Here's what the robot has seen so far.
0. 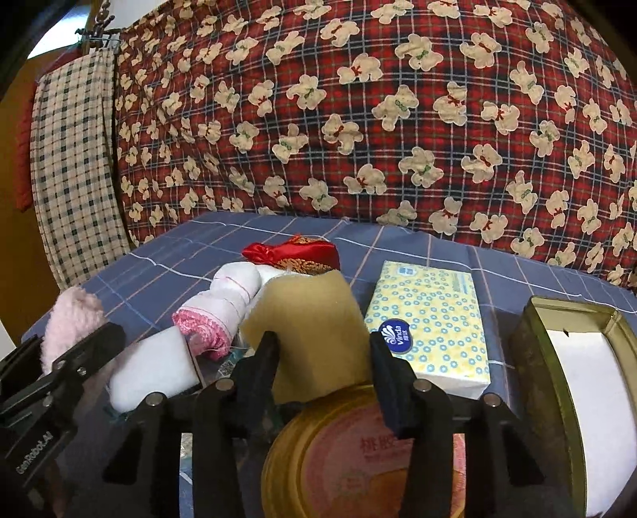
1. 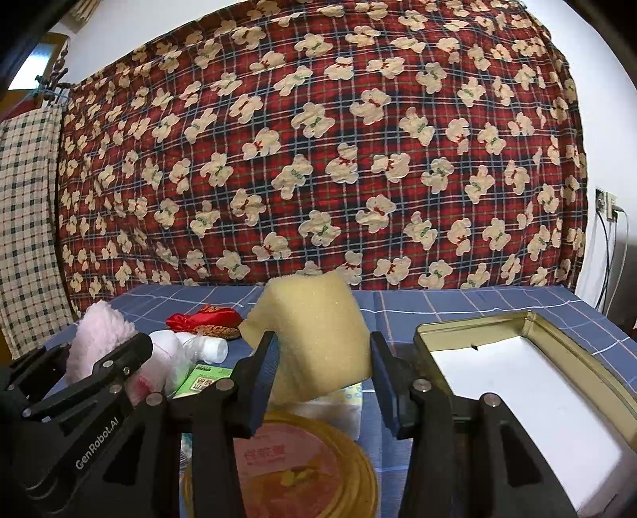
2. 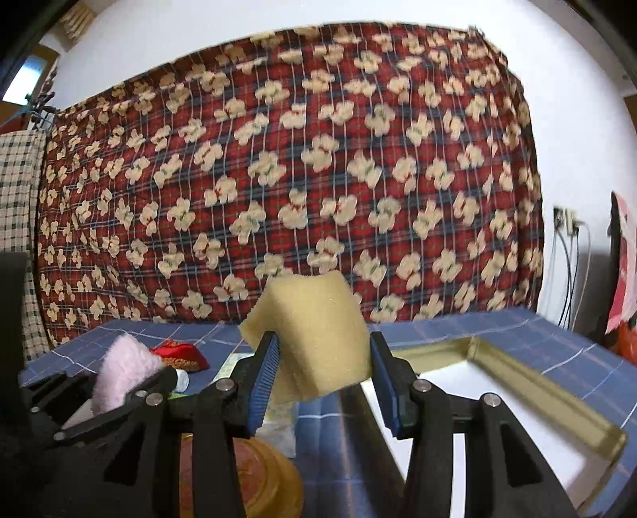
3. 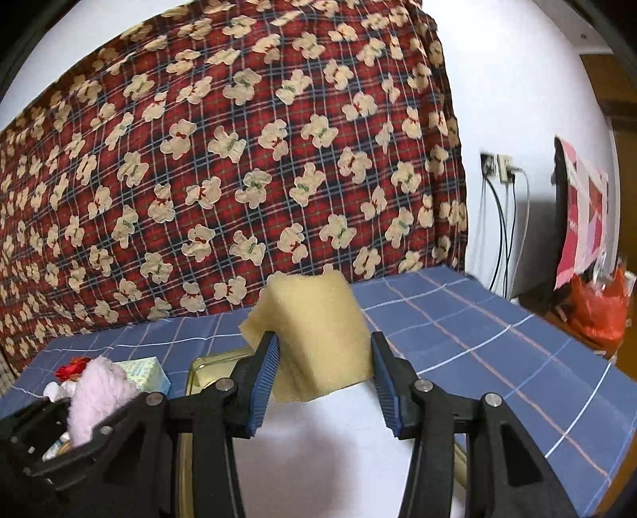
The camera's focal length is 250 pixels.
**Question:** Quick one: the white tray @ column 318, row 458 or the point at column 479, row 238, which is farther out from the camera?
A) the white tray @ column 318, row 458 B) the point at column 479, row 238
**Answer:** B)

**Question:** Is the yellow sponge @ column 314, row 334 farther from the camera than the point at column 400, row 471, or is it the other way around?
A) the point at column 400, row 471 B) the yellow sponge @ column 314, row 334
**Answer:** A)

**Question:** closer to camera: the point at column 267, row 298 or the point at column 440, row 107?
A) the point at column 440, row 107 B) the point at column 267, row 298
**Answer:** B)

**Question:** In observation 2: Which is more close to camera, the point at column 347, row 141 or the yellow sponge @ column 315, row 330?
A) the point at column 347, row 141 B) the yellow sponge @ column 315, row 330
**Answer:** B)

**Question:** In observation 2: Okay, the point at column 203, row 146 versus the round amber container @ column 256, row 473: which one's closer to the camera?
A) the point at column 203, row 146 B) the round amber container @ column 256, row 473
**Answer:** B)

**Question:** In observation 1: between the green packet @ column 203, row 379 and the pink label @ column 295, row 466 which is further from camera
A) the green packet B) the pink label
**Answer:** A)

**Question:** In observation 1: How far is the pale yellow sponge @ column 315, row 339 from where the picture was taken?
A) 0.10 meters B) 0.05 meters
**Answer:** A)

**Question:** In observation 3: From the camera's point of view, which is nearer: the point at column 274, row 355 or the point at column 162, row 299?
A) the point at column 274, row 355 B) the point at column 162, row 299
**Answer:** A)

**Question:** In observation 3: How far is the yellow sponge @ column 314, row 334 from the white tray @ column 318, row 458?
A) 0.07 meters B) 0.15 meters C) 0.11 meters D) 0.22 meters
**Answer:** B)

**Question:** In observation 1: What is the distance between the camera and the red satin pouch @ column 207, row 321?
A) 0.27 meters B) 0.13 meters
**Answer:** A)

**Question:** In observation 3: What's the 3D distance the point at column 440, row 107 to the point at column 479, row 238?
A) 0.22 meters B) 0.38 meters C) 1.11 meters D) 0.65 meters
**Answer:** B)

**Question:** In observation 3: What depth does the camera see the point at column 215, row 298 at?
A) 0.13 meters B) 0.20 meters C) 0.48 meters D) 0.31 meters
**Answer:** C)

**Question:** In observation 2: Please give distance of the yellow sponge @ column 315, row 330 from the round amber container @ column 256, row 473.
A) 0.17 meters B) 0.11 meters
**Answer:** B)

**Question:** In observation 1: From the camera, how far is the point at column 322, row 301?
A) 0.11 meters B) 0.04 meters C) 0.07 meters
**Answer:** A)

